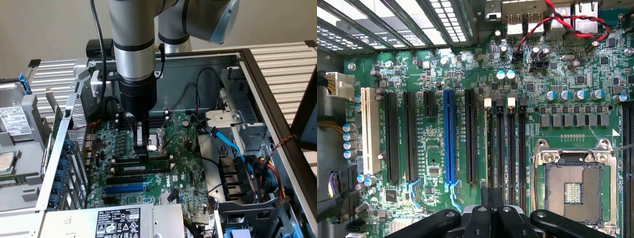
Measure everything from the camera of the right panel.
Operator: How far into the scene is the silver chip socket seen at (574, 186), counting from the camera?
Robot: 0.182 m
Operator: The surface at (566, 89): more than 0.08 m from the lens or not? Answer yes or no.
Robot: Yes
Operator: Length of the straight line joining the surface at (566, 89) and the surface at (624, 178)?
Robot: 0.097 m
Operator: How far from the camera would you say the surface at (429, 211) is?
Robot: 0.200 m
